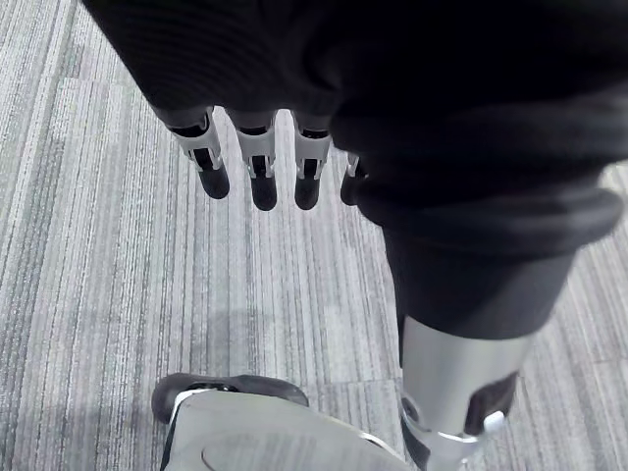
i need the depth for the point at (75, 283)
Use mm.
383 millimetres from the camera.

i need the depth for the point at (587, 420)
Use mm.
495 millimetres from the camera.

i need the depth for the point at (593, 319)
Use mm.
552 millimetres from the camera.

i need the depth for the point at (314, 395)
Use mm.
408 millimetres from the camera.

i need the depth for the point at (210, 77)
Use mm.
75 millimetres from the camera.

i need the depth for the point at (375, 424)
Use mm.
414 millimetres from the camera.

